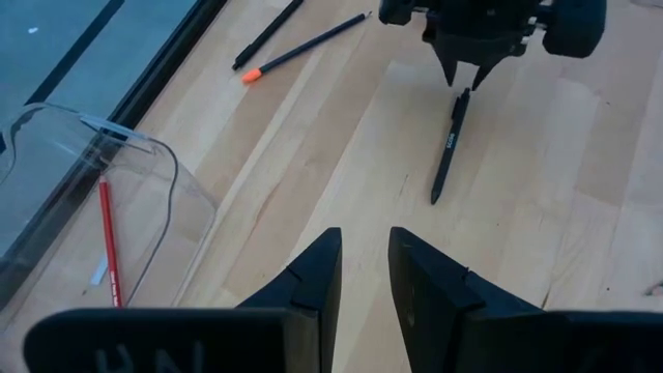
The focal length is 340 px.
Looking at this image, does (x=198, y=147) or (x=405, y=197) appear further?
(x=198, y=147)

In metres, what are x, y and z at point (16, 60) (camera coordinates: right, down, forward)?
(-1.520, -0.616, 1.589)

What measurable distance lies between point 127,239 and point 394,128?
1.032 feet

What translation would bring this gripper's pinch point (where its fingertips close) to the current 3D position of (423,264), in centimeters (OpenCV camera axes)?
(1.1, -0.2, -3.2)

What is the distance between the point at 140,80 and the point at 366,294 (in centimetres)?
36.0

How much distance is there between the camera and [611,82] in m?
0.383

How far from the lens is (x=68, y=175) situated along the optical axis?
14.66 inches

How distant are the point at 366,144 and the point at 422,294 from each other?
0.310 metres

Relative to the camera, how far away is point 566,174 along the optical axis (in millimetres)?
352

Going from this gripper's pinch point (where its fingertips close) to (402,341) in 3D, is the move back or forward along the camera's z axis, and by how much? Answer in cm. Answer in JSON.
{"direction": "forward", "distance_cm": 20.1}

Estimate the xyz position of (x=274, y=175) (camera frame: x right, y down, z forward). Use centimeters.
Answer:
(-6.7, -1.6, 37.1)

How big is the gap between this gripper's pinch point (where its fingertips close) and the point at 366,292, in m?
0.232

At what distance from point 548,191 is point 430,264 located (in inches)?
13.23

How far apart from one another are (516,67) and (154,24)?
5.749ft

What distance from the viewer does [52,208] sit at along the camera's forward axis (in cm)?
36.4

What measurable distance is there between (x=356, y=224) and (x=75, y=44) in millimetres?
1930

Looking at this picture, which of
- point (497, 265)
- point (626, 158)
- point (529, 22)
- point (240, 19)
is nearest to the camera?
point (529, 22)

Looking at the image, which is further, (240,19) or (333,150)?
(240,19)

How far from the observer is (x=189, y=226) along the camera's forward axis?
1.171ft

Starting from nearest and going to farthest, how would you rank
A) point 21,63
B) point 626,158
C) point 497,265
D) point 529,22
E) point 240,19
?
point 529,22 → point 497,265 → point 626,158 → point 240,19 → point 21,63

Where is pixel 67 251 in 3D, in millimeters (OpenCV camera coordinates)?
(-286, 66, 356)

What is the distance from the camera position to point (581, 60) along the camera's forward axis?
39.5 centimetres

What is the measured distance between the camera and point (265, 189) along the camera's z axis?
0.366 metres

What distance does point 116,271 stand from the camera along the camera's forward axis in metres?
0.343

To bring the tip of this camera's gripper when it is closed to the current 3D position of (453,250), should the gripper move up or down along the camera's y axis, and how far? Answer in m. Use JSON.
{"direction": "down", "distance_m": 0.041}

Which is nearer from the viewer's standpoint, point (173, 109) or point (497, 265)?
point (497, 265)

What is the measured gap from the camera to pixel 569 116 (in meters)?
0.373
